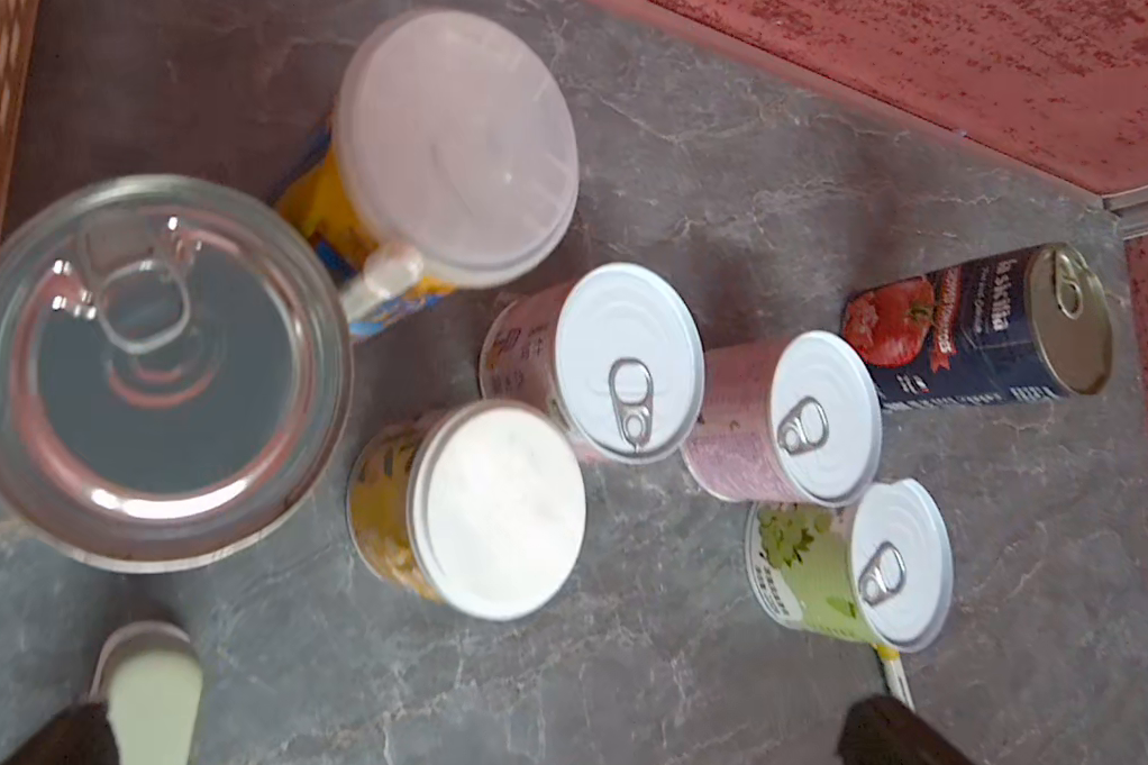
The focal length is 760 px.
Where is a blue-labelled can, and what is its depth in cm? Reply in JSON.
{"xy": [157, 367], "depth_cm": 17.8}
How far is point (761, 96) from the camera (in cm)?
46.4
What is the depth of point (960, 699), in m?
0.455
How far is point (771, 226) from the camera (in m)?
0.448
